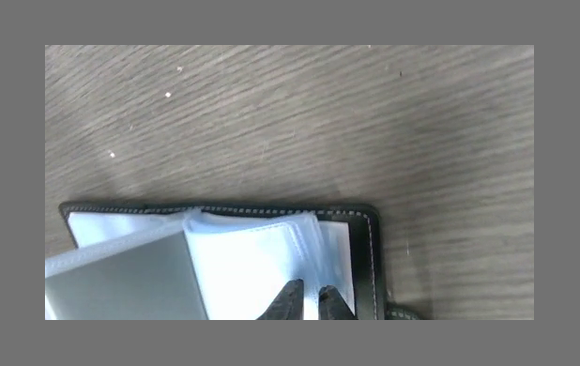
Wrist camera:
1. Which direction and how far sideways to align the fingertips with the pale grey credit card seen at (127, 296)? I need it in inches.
3 inches left
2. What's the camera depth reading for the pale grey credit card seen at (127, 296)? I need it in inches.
6 inches
